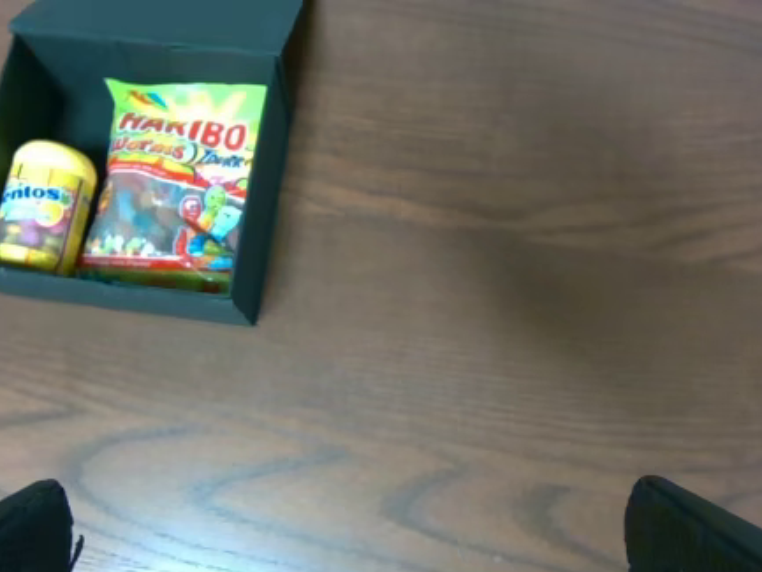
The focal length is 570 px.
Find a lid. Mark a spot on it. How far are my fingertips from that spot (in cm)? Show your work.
Where the fingertips would meet: pixel (338, 524), depth ≈ 9.5 cm
Lid: pixel (236, 32), depth ≈ 40.7 cm
Forward = object depth − fingertip depth = 40.7 − 9.5 = 31.2 cm
Right of the fingertips ≈ -7.3 cm
Down from the fingertips ≈ -23.7 cm
Straight-line distance = √(forward² + right² + down²) = √(31.2² + (-7.3)² + (-23.7)²) = 39.9 cm
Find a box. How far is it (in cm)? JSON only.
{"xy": [85, 41], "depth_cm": 40.7}
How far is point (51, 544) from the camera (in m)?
0.094
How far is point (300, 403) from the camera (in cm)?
42.0
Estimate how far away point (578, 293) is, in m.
0.434
